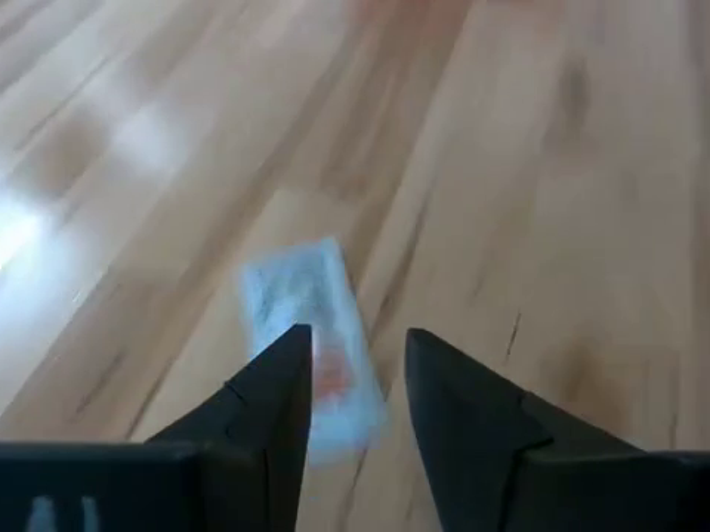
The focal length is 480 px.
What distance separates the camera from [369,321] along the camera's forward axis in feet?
0.459

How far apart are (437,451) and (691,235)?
0.358 ft

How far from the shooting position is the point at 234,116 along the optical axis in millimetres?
206

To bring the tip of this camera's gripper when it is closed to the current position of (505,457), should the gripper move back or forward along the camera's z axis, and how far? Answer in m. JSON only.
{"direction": "back", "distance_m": 0.045}

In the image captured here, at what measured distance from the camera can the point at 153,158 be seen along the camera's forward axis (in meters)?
0.196

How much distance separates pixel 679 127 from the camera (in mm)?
171

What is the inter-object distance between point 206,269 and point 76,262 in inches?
2.05

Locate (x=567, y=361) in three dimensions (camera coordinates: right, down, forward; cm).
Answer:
(5.5, 2.5, 12.7)

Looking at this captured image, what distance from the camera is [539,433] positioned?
2.50 inches

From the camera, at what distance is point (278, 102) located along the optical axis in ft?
0.683

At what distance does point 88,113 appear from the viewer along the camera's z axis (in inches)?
8.76

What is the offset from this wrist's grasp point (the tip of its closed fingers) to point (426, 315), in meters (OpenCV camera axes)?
(0.017, -0.006, 0.029)

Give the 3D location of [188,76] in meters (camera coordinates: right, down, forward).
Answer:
(-0.082, -0.093, 0.230)

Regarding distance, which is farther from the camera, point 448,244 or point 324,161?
point 324,161

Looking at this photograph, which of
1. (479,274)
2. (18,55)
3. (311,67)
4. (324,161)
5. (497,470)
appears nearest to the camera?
(497,470)

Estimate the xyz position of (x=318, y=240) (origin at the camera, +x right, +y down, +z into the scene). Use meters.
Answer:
(-0.012, -0.009, 0.160)

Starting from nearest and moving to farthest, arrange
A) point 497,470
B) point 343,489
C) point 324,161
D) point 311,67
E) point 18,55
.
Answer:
point 497,470, point 343,489, point 324,161, point 311,67, point 18,55

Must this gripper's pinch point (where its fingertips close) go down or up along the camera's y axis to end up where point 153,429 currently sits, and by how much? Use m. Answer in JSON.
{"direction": "down", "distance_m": 0.025}

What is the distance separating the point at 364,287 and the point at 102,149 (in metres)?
0.140

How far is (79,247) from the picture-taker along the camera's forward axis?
17.1 centimetres

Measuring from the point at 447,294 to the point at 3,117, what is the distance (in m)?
0.238

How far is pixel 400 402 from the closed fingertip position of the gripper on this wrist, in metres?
0.023

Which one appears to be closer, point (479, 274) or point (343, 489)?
point (343, 489)

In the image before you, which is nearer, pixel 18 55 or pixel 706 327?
pixel 706 327

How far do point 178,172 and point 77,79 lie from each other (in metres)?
0.110

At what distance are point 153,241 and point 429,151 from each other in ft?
0.348

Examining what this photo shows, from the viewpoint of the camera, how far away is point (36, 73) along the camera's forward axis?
9.95 inches
